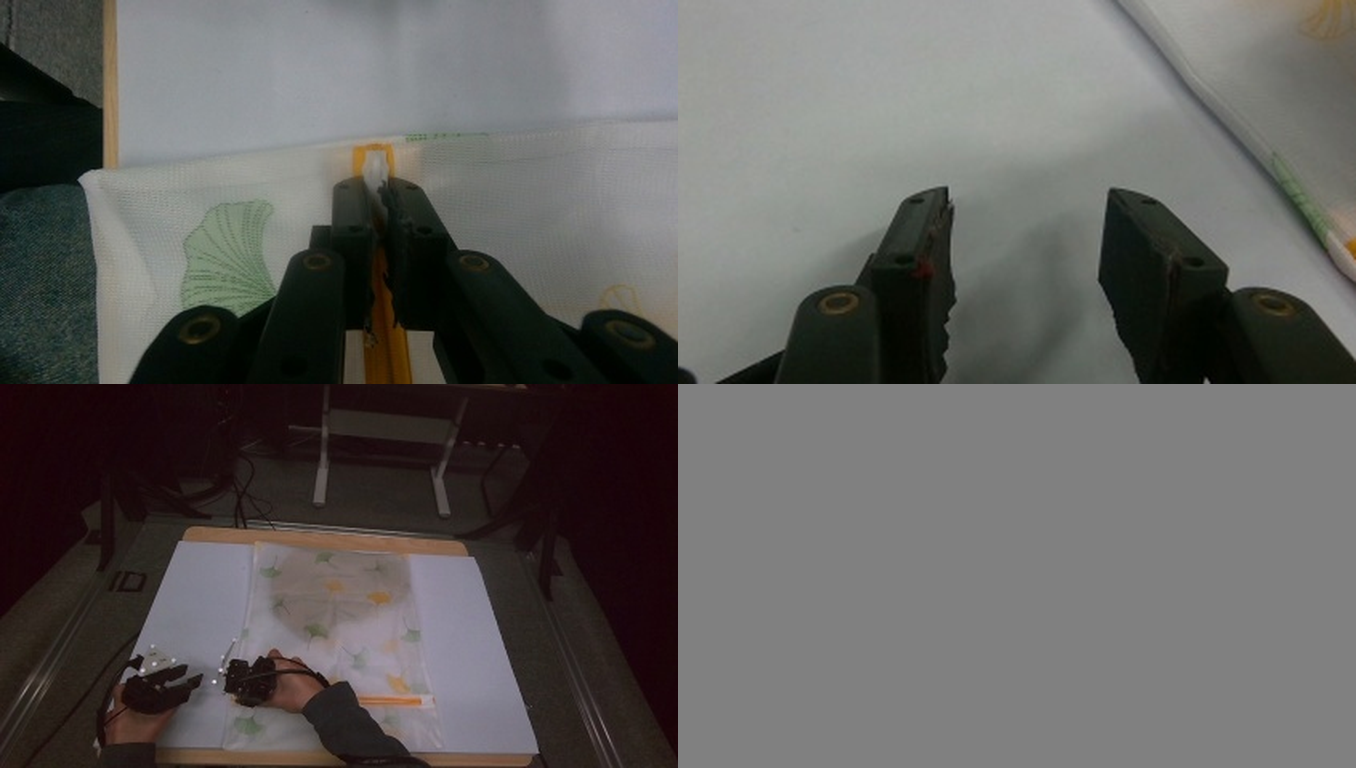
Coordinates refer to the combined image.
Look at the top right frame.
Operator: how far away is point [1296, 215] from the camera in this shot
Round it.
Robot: Depth: 14 centimetres.
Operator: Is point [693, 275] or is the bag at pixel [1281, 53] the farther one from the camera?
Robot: The bag at pixel [1281, 53] is the farther one.
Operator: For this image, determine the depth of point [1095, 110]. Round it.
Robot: The depth is 15 centimetres.
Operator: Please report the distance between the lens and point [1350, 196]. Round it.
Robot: Depth: 14 centimetres.
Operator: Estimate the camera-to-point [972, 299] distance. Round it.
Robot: 12 centimetres, roughly.
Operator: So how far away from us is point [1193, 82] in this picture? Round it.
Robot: Estimated at 16 centimetres.
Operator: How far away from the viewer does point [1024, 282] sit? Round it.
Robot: About 12 centimetres from the camera.
